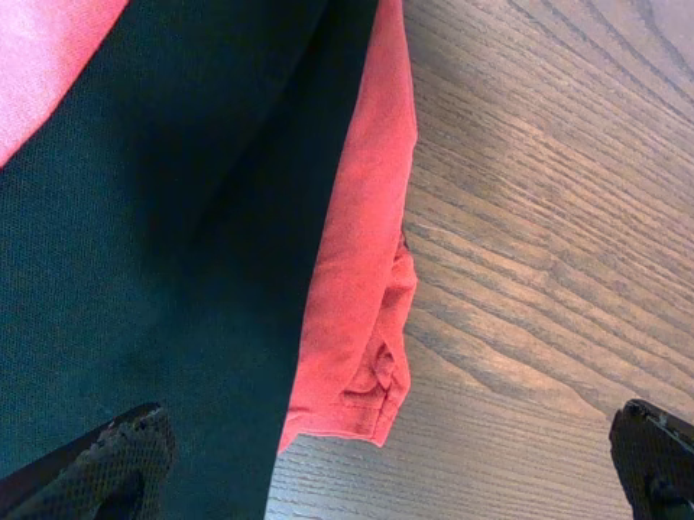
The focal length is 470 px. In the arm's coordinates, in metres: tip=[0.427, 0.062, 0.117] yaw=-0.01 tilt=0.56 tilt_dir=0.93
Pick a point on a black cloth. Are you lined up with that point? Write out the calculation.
Black cloth: pixel (145, 217)
Where the gripper would land: (301, 338)
Error right in the image ~ -0.057 m
Error up in the image ~ 0.046 m
Image right, in the arm's axes = (cos(yaw), sin(yaw)) = (cos(-0.01), sin(-0.01)) = (1.000, -0.010)
Image up, in the arm's axes = (-sin(yaw), cos(yaw)) = (0.010, 1.000)
Move = error right * image right + error up * image up = -0.057 * (1.000, -0.010) + 0.046 * (0.010, 1.000) = (-0.057, 0.047) m
New position = tip + move = (0.427, 0.062) + (-0.057, 0.047) = (0.370, 0.109) m
Distance to move = sqrt((-0.057)**2 + 0.047**2) = 0.074 m
Lined up (within 0.02 m)? 0.074 >= 0.02, so no
